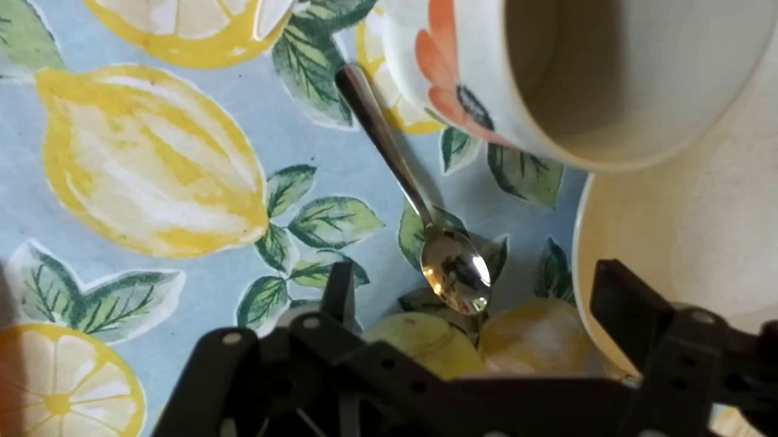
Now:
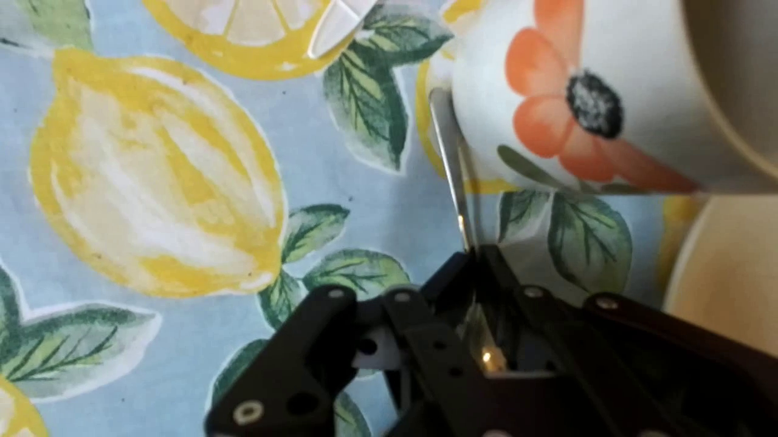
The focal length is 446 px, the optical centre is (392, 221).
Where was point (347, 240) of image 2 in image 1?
[318, 191]
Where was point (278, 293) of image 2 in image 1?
[271, 240]
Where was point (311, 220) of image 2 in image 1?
[285, 180]
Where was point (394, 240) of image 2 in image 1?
[357, 184]
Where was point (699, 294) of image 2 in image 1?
[616, 189]
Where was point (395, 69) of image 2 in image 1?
[335, 35]
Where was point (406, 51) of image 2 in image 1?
[342, 16]
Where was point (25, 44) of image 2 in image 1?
[7, 74]
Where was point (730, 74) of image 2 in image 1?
[620, 21]
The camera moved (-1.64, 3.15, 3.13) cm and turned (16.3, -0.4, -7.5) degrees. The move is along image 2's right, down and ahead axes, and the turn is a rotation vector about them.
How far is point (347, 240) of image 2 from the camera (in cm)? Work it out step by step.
In image 1: (318, 191)
Lens distortion: small
Corrected for the turn = (318, 191) rotated by (-16.3, 0.4, 7.5) degrees = (316, 310)
Shift in y = 310 − 240 = 70 px
Pixels from centre = 310 − 221 = 89 px
Depth = (focal length × move down − pixels from centre × move ahead) ÷ shift = (446 × 3.15 − 89 × 3.13) ÷ 70 = (1404.9 − 278.57) ÷ 70 = 1126.33 ÷ 70 = 16.1 cm
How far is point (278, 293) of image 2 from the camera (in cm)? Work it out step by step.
In image 1: (271, 240)
Lens distortion: small
Corrected for the turn = (271, 240) rotated by (-16.3, 0.4, 7.5) degrees = (258, 355)
Shift in y = 355 − 293 = 62 px
Pixels from centre = 355 − 221 = 134 px
Depth = (focal length × move down − pixels from centre × move ahead) ÷ shift = (446 × 3.15 − 134 × 3.13) ÷ 62 = (1404.9 − 419.42) ÷ 62 = 985.48 ÷ 62 = 15.9 cm
